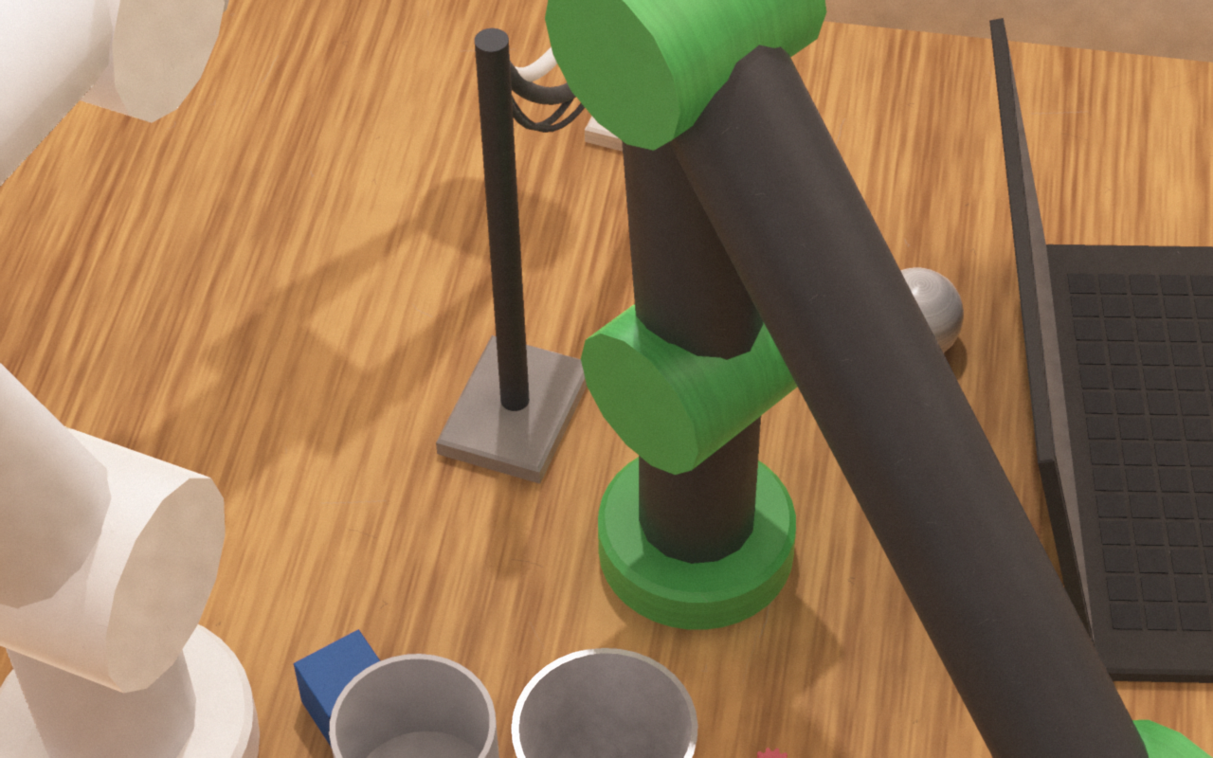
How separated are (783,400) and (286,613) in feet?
1.06

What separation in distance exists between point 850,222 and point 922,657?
351 millimetres

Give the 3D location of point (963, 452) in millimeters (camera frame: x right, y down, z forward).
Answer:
(159, 33, 1039)

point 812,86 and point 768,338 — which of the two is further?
point 812,86

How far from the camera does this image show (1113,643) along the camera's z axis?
1279mm

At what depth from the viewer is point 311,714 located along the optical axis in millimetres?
1265

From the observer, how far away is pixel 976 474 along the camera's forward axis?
104.1 cm

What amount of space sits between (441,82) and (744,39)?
0.61m

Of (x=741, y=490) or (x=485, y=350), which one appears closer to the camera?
(x=741, y=490)

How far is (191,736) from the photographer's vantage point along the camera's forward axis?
1221 mm

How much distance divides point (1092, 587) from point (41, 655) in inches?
22.74

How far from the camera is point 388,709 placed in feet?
4.04

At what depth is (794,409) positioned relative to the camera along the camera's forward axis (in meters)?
1.40

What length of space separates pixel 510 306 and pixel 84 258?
331 millimetres

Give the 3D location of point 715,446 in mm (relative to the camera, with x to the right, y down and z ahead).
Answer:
(55, 34, 1178)

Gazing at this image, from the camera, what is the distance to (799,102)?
102.4cm

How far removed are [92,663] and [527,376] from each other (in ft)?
1.25

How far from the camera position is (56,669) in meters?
1.12

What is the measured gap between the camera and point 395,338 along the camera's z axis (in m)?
1.44

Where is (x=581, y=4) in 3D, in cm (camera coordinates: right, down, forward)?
(-1.1, -16.2, 100.8)

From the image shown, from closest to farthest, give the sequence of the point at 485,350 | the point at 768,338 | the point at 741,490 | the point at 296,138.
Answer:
1. the point at 768,338
2. the point at 741,490
3. the point at 485,350
4. the point at 296,138

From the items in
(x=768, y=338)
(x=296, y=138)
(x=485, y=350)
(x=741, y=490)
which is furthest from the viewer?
(x=296, y=138)
